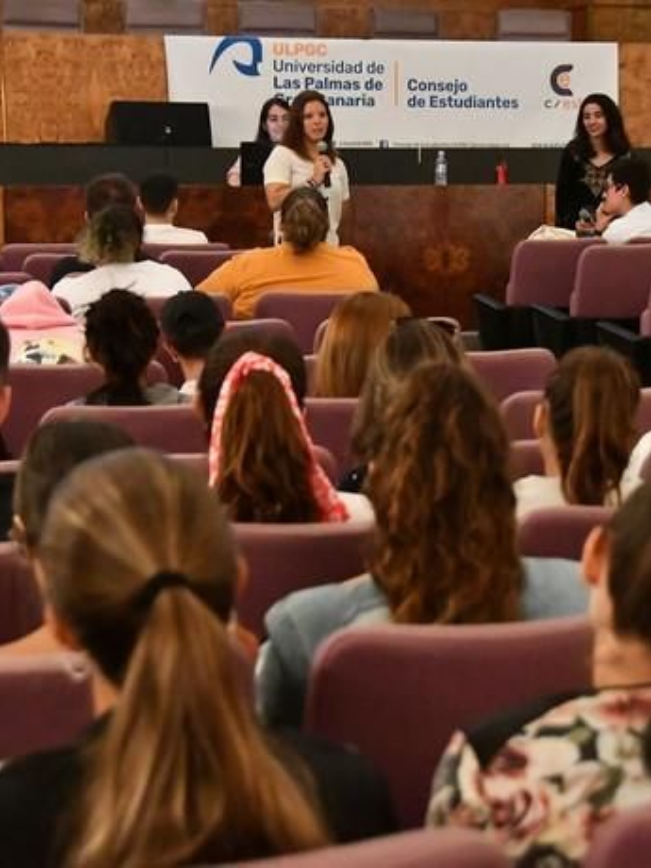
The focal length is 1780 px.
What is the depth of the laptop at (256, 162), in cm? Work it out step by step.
Endpoints: (256, 141), (256, 185)
Actual span ≈ 25.5 cm
Span in the image = 185 - 141 = 44 px
Distance from the camera = focal length * actual span / span in the image = 1780 * 25.5 / 44 = 1031.6 cm
